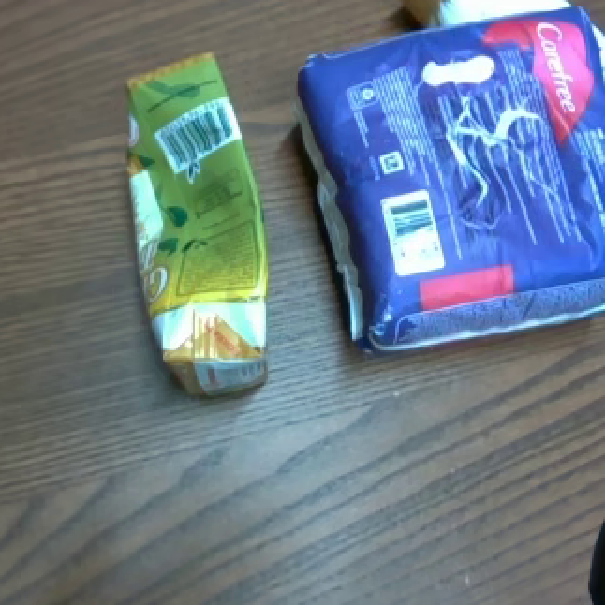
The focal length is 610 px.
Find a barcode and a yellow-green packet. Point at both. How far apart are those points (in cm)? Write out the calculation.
Barcode: pixel (205, 130), depth ≈ 24.3 cm
Yellow-green packet: pixel (195, 197), depth ≈ 25.0 cm
Difference in the image plane ≈ 2.6 cm
Depth difference = 25.0 - 24.3 = 0.7 cm
Straight-line distance = √(difference in the image plane² + depth difference²) = √(2.6² + 0.7²) = 2.7 cm
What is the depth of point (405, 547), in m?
0.26
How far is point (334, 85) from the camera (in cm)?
25.6
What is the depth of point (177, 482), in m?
0.26
